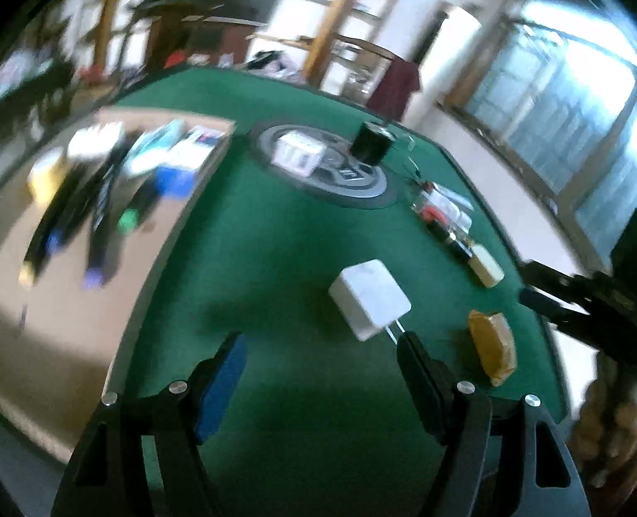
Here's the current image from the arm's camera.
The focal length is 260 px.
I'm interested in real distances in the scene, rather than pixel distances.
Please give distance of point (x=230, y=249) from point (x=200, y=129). roughly 5.1 inches
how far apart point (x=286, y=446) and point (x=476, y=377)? roughly 7.1 inches
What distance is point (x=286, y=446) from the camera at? roughly 4.3 inches
